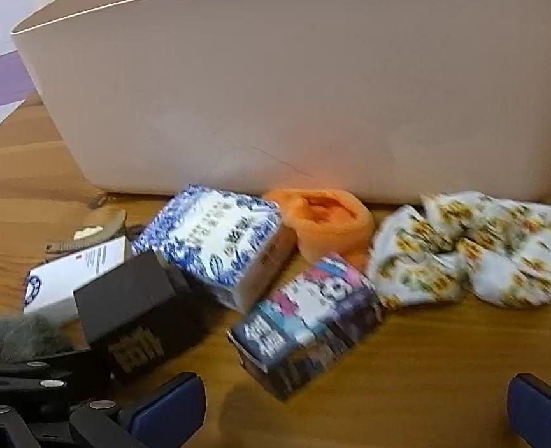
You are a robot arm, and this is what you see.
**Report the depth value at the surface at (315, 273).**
173 mm or so.

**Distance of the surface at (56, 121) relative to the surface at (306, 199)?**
Somewhere around 152 mm.

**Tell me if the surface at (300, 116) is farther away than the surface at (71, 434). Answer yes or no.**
yes

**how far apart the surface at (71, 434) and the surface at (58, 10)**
Around 264 mm.

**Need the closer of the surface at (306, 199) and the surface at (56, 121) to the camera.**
It looks like the surface at (306, 199) is nearer.

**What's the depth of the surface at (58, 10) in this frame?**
Maybe 256 mm.

